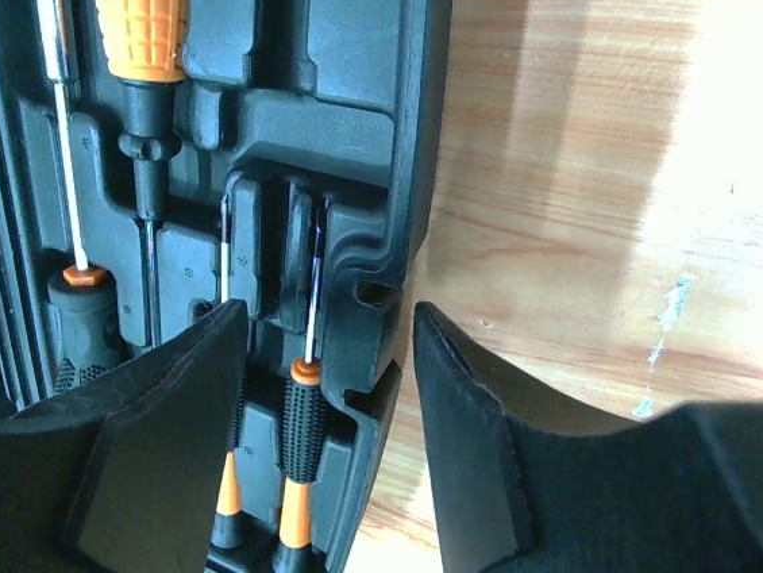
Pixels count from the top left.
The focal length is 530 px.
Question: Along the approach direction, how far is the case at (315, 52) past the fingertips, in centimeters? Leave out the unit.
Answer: 2.3

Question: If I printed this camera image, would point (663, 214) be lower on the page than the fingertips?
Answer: no

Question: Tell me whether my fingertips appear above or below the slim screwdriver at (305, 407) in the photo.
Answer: above

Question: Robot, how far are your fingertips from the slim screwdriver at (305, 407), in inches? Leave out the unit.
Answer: 1.1

